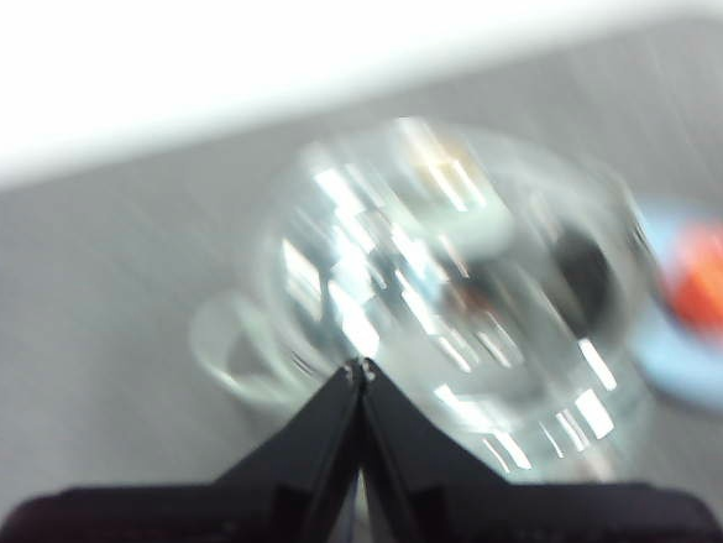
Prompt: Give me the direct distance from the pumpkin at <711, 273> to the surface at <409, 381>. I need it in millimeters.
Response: approx. 237 millimeters

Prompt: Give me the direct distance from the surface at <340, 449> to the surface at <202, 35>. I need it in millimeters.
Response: approx. 749 millimeters

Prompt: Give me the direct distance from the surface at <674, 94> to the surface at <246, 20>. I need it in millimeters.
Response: approx. 566 millimeters

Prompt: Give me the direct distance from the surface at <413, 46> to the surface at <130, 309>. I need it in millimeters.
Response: approx. 604 millimeters

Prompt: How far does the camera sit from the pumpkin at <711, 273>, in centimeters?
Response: approx. 41.6 centimeters

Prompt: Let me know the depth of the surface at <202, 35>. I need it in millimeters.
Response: approx. 732 millimeters

